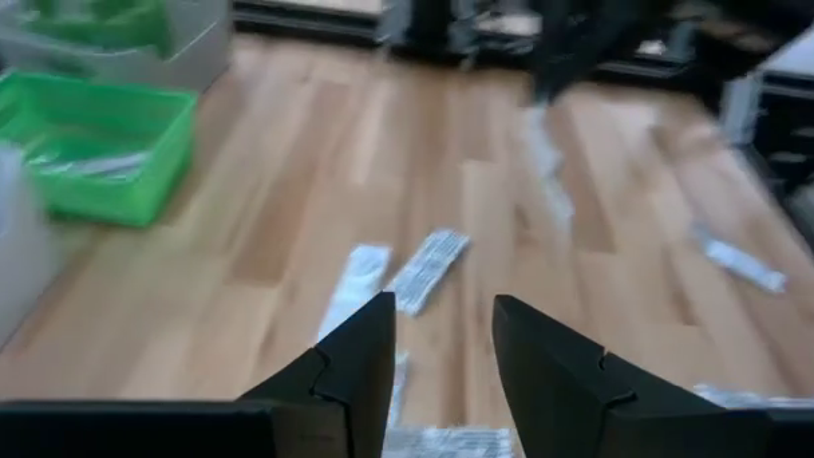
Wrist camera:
How big is the sideways gap from the hand to the green basket at (72,119), and which way? Roughly is fine. Say it as you would aloud. -> thirty centimetres left
Give the lateral move that would center the gripper on the white bin at (19,263). Roughly is fine. Say it as you would aloud. -> twenty-four centimetres left
Checking: how far is the green basket at (72,119) from my camera right now? Roughly is fine. Say it as you would aloud. -> thirty-seven centimetres
